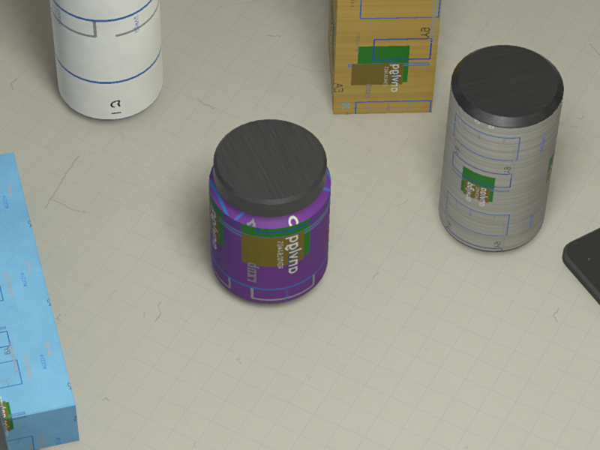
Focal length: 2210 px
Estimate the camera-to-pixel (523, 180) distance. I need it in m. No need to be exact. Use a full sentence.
Along the camera's viewing axis, pixel (523, 180) is 1.3m out.

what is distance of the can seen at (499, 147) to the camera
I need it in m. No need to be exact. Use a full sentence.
From the lens, the can seen at (499, 147) is about 1.3m away.

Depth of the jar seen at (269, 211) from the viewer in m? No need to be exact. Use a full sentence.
The depth of the jar seen at (269, 211) is 1.3m.

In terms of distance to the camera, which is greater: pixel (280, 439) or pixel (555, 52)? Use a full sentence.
Between pixel (555, 52) and pixel (280, 439), the one that lies farther from the camera is pixel (555, 52).

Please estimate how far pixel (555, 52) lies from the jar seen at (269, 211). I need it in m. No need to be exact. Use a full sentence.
The segment joining pixel (555, 52) and the jar seen at (269, 211) has a length of 0.3m.

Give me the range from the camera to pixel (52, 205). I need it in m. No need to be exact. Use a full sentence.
The camera sees pixel (52, 205) at a depth of 1.4m.

